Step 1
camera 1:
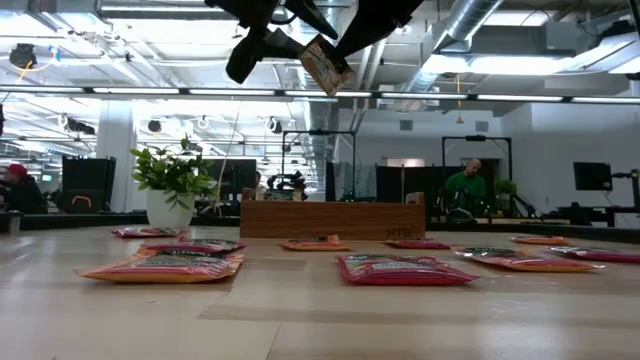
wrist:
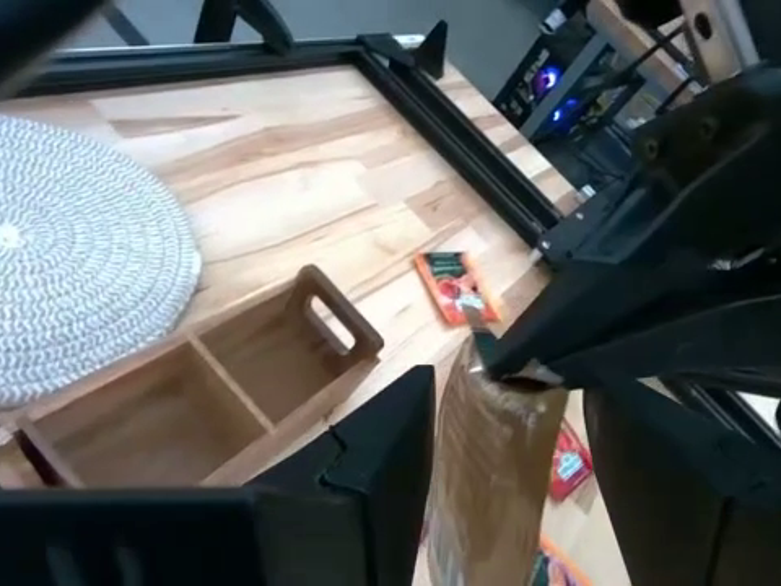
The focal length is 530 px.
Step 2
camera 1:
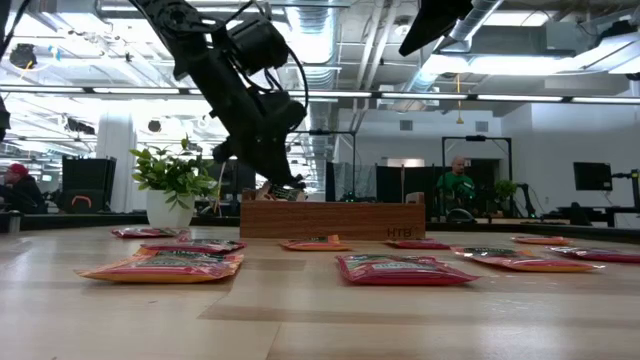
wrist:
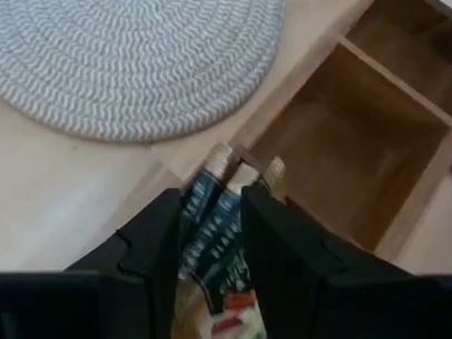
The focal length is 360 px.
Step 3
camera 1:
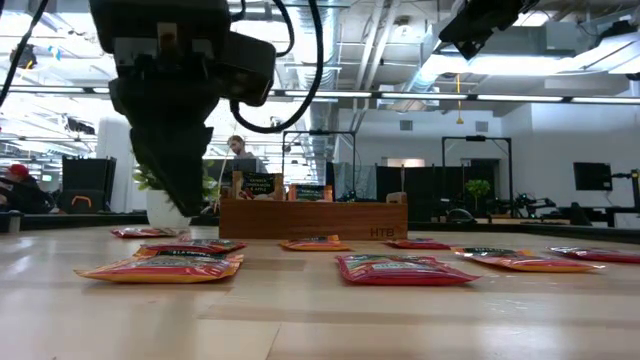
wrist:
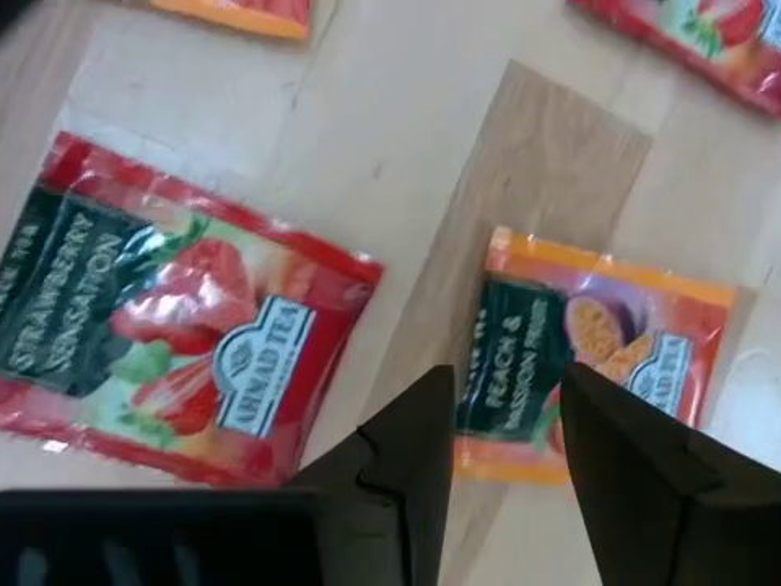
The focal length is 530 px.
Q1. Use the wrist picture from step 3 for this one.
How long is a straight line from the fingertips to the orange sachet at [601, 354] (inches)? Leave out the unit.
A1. 1.8

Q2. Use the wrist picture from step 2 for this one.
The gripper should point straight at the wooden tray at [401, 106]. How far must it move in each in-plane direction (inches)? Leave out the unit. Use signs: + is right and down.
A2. (3.7, -0.5)

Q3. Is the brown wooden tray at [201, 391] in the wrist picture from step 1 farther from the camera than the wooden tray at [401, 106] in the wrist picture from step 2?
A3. Yes

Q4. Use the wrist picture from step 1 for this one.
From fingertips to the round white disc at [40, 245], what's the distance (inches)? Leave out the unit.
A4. 12.5

